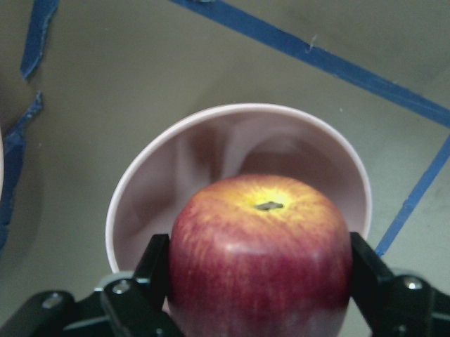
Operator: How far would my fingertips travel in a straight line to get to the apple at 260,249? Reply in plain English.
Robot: The gap from the gripper tips to the apple at 260,249 is around 0.048 metres.
